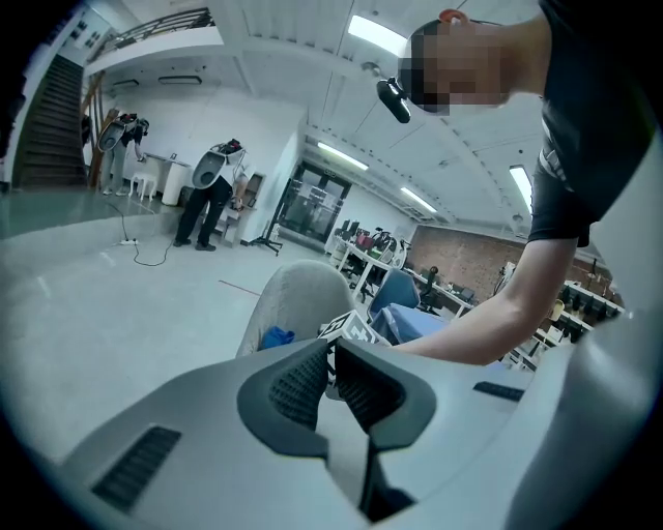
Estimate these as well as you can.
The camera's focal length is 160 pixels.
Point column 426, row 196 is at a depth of 3.86m.
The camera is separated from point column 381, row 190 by 4.59m.
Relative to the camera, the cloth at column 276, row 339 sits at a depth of 0.28m.
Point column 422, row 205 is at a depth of 4.40m.
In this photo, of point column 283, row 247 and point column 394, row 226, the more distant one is point column 394, row 226.
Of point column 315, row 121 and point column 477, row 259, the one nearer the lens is point column 315, row 121.
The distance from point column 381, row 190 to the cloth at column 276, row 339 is 5.22m.
